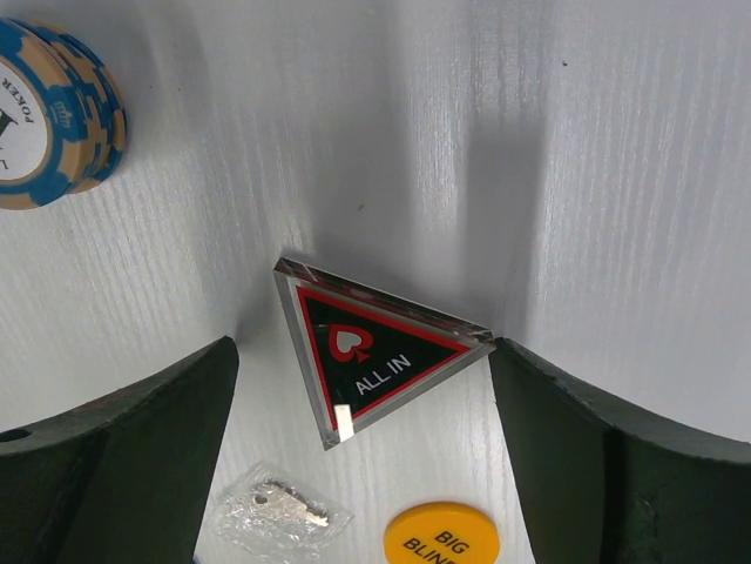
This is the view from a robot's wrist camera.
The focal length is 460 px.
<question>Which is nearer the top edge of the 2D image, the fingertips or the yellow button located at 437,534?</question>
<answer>the fingertips</answer>
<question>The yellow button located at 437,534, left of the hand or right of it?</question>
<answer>right</answer>
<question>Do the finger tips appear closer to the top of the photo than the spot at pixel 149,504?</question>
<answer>yes</answer>
